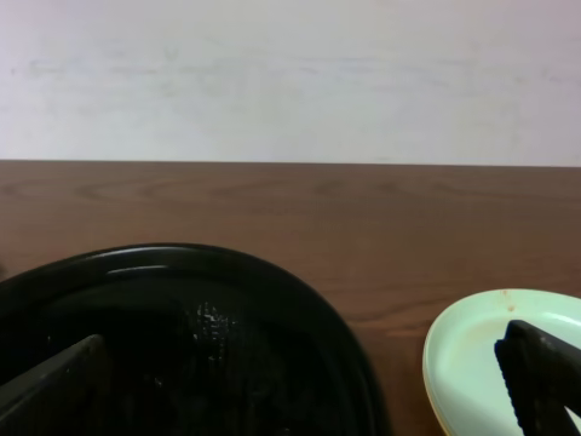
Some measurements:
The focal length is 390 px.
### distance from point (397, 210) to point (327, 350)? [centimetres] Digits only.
25.4

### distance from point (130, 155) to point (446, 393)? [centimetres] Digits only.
55.4

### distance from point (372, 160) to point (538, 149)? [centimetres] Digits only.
25.7

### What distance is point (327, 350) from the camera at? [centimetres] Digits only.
29.7

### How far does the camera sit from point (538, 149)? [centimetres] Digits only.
60.0

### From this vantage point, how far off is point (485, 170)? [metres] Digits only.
0.609

